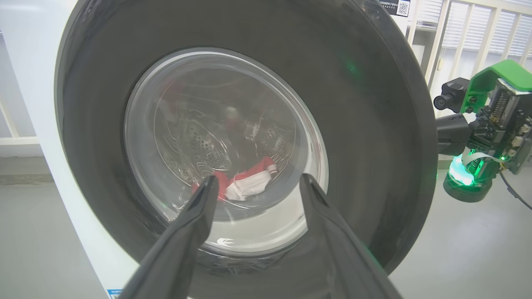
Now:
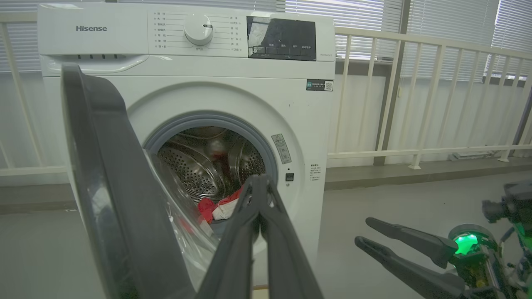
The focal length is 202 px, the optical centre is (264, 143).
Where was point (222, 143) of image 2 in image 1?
[238, 108]
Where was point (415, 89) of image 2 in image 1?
[459, 63]
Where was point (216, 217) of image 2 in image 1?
[230, 195]
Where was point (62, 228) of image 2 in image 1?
hidden
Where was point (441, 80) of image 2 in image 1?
[490, 53]
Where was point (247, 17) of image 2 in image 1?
out of view
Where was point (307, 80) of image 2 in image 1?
out of view
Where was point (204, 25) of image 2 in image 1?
out of view
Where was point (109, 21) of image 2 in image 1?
out of view
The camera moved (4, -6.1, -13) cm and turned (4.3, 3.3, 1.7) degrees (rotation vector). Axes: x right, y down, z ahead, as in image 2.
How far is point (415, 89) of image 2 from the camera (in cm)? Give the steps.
Match in image 1: (459, 63)
Lens distortion: too large to triangulate
Estimated depth ≈ 142.8 cm
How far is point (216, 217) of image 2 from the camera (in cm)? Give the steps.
Match in image 1: (230, 195)
Lens distortion: small
With the camera's turn undone = (230, 195) rotated by (-4.3, -3.3, -1.7) degrees = (219, 213)
Parallax in y = 213 - 217 = -4 px, too small to triangulate
Estimated depth ≈ 57.3 cm
